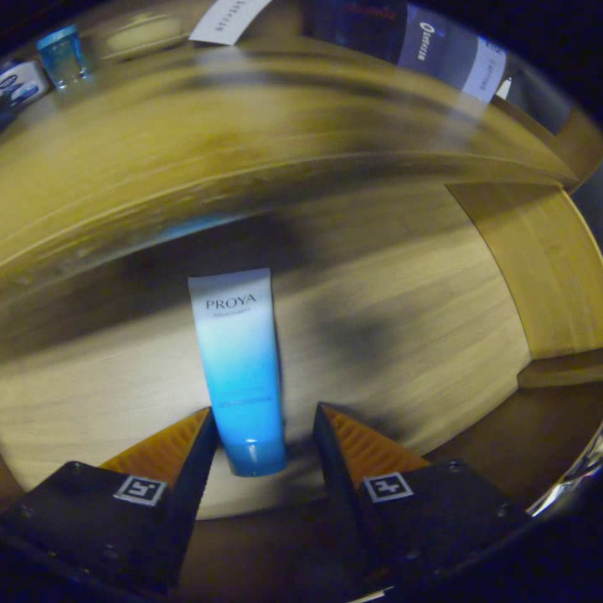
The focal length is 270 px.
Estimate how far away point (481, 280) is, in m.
0.17
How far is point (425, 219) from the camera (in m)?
0.18
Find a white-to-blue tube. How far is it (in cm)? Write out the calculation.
Position in the image: (239, 368)
Opposite edges: (205, 380), (281, 370)
Size in pixels = sqrt((281 - 205)^2 + (380 - 370)^2) = 77 px
Real size ≈ 4.2 cm
Depth = focal length * real size / size in pixels = 270 * 4.2 / 77 = 14.7 cm
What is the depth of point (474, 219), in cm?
17.2
